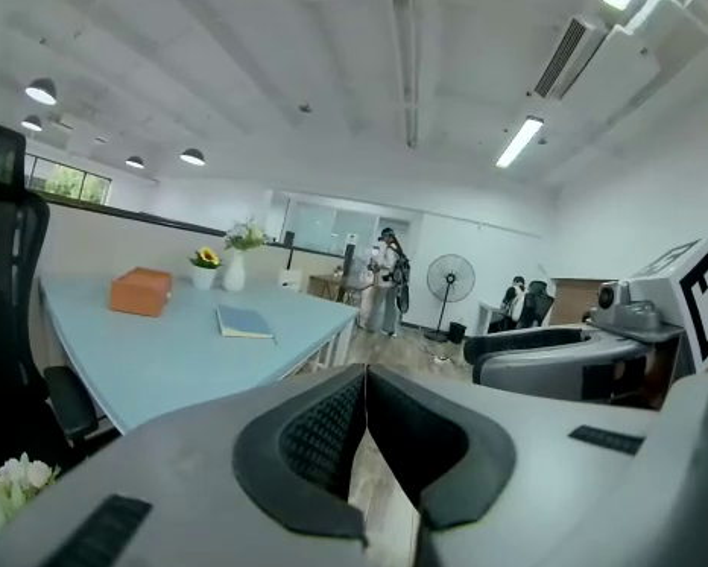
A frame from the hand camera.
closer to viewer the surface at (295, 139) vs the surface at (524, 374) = surface at (524, 374)
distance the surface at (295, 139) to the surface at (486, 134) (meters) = 3.77
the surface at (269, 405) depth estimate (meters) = 0.07
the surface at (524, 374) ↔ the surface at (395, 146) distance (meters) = 4.71
